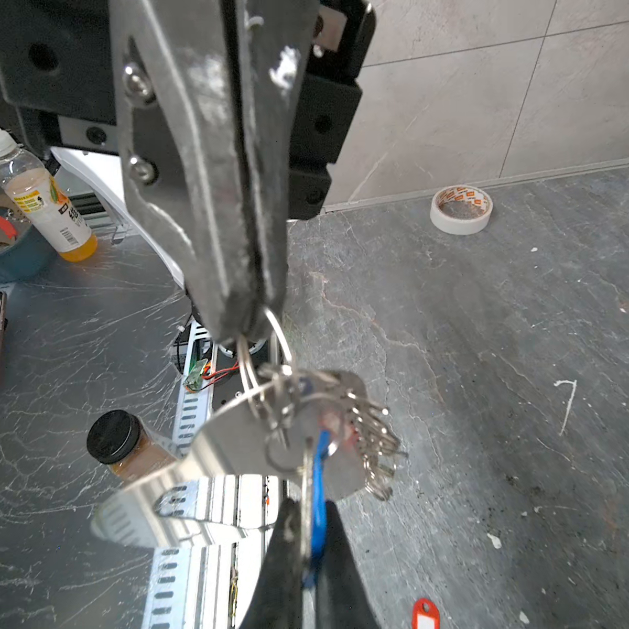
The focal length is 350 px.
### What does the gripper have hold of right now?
It's holding a bunch of keys by a metal ring.

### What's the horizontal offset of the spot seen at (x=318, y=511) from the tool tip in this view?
right 0.3 centimeters

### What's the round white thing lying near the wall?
It's a roll of tape.

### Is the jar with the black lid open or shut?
Shut, lid on.

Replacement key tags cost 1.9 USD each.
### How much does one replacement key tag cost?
1.9 USD

